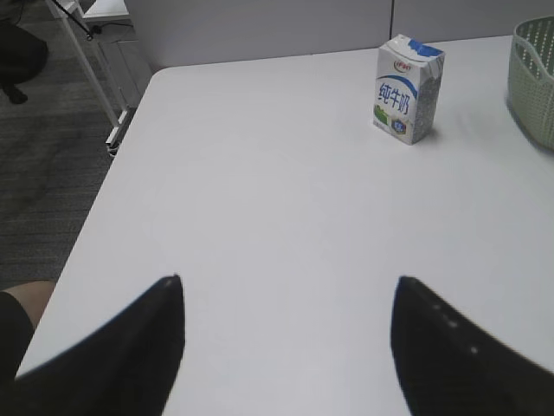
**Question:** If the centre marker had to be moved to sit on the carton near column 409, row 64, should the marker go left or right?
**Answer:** right

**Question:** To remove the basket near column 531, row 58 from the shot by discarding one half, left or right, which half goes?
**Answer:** right

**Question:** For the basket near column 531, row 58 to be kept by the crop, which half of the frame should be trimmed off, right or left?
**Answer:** left

